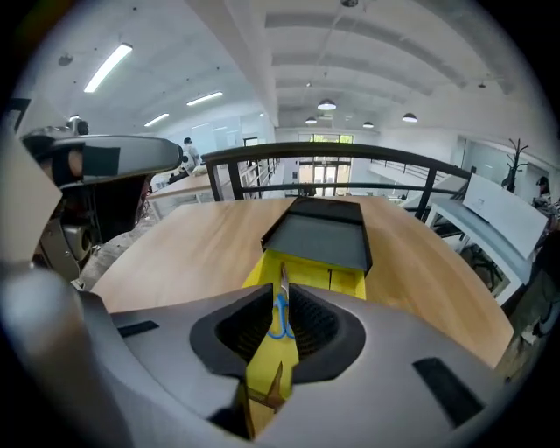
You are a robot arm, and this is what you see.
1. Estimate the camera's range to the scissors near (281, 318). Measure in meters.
Somewhere near 0.185 meters.
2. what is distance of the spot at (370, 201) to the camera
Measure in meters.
Estimated at 0.564 meters.
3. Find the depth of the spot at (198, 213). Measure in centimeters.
Roughly 55.5 centimeters from the viewpoint.
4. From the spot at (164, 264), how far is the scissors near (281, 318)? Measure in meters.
0.344 meters or so.
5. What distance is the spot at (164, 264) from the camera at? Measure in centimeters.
Somewhere near 28.8 centimeters.
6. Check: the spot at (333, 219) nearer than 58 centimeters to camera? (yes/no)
Yes
